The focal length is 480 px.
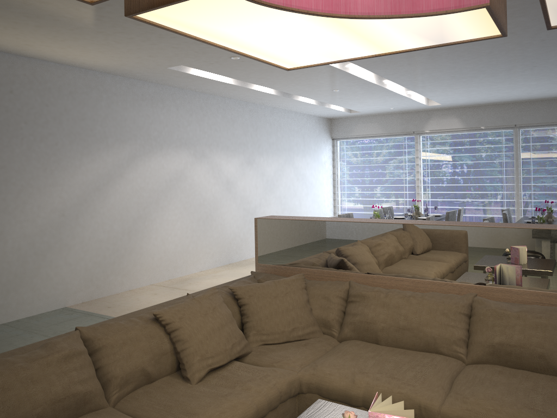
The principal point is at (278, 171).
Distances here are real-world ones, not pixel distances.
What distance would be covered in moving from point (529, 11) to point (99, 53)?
3.71 metres

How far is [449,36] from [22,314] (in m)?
4.46

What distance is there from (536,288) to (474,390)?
0.76 metres

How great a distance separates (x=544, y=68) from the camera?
5650mm

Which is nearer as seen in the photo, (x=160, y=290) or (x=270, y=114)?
(x=160, y=290)

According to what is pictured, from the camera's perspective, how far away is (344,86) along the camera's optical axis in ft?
21.3

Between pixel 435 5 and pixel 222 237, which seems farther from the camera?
pixel 222 237

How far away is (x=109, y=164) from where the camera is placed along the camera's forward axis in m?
5.44

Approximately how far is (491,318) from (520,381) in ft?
1.01

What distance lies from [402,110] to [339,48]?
7158 mm

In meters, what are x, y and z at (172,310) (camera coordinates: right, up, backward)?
(-0.50, -0.66, -2.28)

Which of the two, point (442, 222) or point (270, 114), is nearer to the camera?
point (442, 222)

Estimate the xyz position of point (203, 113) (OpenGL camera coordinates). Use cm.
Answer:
(-107, 82, -681)

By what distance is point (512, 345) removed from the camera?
218 cm

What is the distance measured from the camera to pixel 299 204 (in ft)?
29.7

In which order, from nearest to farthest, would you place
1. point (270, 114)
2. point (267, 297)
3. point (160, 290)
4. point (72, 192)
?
point (267, 297) → point (72, 192) → point (160, 290) → point (270, 114)

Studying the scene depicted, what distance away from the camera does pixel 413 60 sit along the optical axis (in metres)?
5.11

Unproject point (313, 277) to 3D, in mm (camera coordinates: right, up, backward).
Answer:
(230, -700, -3155)

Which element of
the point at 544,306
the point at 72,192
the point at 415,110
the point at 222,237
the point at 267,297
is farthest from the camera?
the point at 415,110

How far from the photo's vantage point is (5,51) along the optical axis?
4.45 meters

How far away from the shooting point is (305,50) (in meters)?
2.34

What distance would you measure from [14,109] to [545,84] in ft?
21.6

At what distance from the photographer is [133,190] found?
572cm
